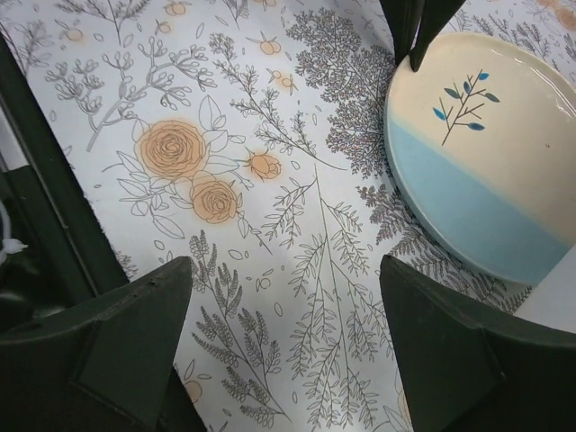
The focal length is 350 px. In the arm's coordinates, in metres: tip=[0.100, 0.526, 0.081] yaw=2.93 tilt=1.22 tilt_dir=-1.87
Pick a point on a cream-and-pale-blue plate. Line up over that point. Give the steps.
Cream-and-pale-blue plate: pixel (481, 123)
Where the gripper would land: (263, 286)
Offset right in the picture ≈ 0.169 m
Offset up in the picture ≈ 0.132 m
Picture right, in the arm's axes = (cos(yaw), sin(yaw)) = (cos(2.93), sin(2.93)) = (-0.978, 0.210)
Picture up, in the arm's axes = (-sin(yaw), cos(yaw)) = (-0.210, -0.978)
Move = offset right × picture right + offset up × picture up = 0.169 × (-0.978, 0.210) + 0.132 × (-0.210, -0.978) = (-0.193, -0.094) m
Target = tip + move = (0.100, 0.526) + (-0.193, -0.094) = (-0.093, 0.432) m
Distance to move = √((-0.193)² + (-0.094)²) = 0.215 m
Lined up to begin with (within 0.02 m)? 0.215 ≥ 0.02, so no
